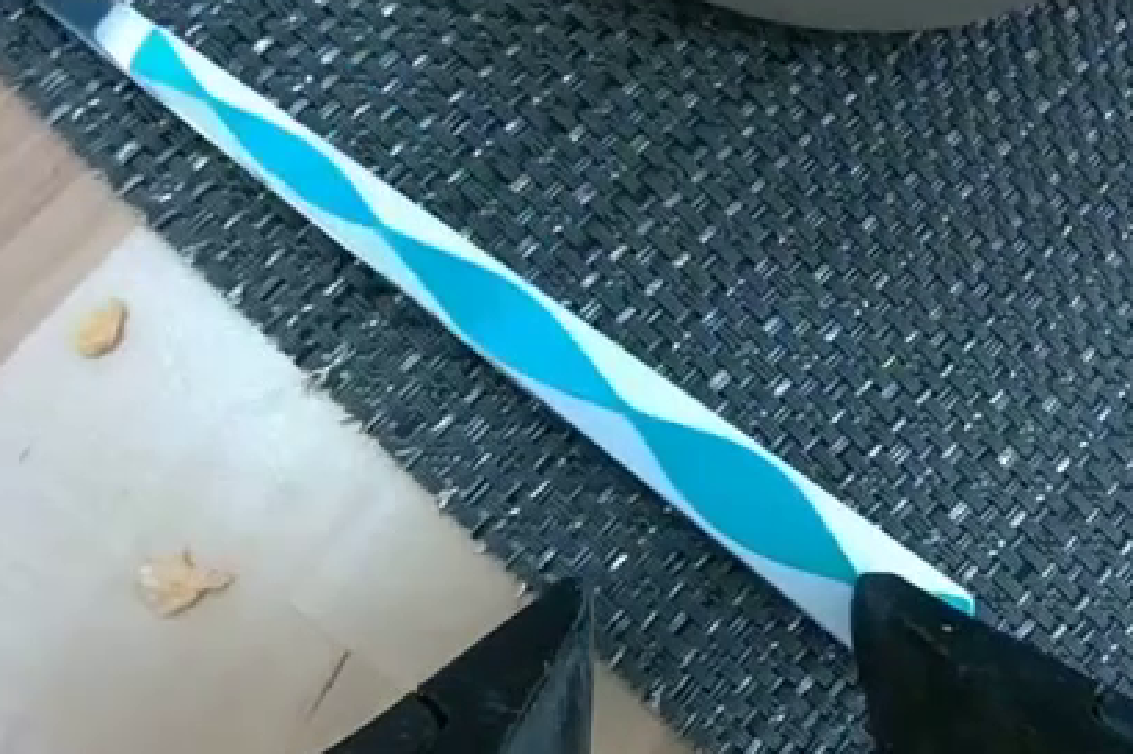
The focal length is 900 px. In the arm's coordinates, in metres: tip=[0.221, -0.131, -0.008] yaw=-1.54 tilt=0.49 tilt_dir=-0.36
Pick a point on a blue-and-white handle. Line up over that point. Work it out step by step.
Blue-and-white handle: at (559, 374)
Spot straight below the gripper: (713, 616)
Offset right in the picture: about -0.021 m
Offset up in the picture: about 0.031 m
Picture right, in the arm's axes = (cos(yaw), sin(yaw)) = (cos(-1.54), sin(-1.54)) = (0.031, -1.000)
Picture up, in the arm's axes = (-sin(yaw), cos(yaw)) = (1.000, 0.031)
Move = offset right * picture right + offset up * picture up = -0.021 * (0.031, -1.000) + 0.031 * (1.000, 0.031) = (0.030, 0.022) m
Goal = tip + move = (0.221, -0.131) + (0.030, 0.022) = (0.251, -0.109) m
Length of the move = sqrt(0.030^2 + 0.022^2) = 0.037 m
Already lined up (within 0.02 m)? 0.037 >= 0.02, so no
